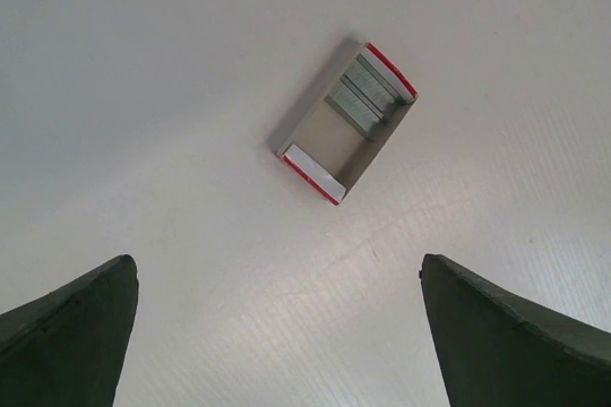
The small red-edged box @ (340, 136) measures 3.9 cm across.
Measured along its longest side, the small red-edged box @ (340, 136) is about 6.9 cm.
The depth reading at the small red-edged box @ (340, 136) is 23.6 cm.
